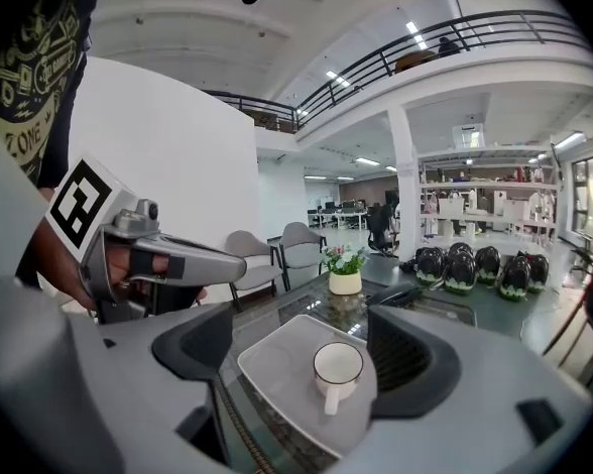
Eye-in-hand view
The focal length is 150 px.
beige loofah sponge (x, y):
No beige loofah sponge in view
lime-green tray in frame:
0
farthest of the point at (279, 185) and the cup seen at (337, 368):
The point at (279, 185)
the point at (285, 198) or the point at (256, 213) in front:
The point at (256, 213)
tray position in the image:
(271, 372)
